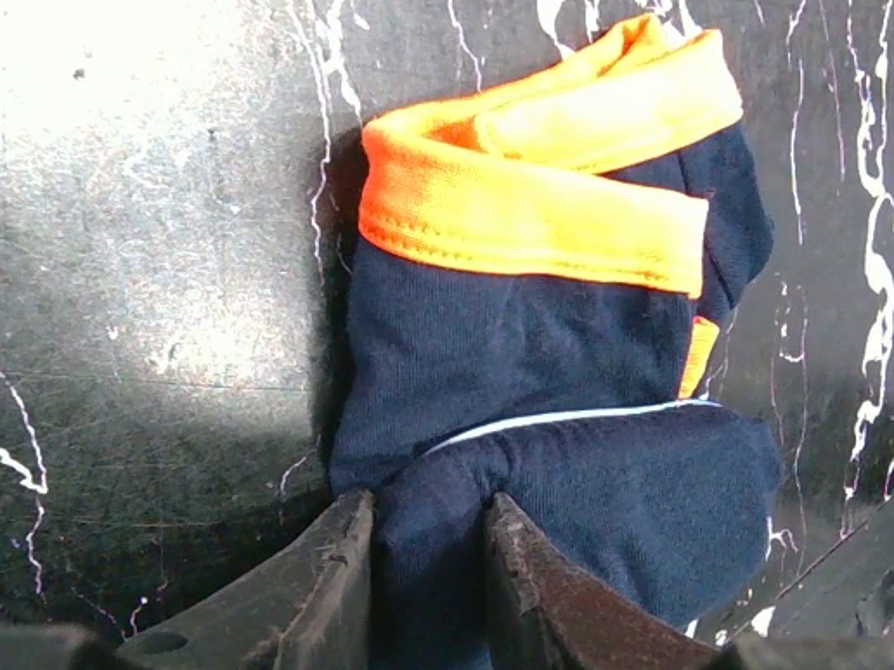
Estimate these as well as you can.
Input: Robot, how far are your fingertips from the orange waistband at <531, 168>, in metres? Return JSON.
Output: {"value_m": 0.067}
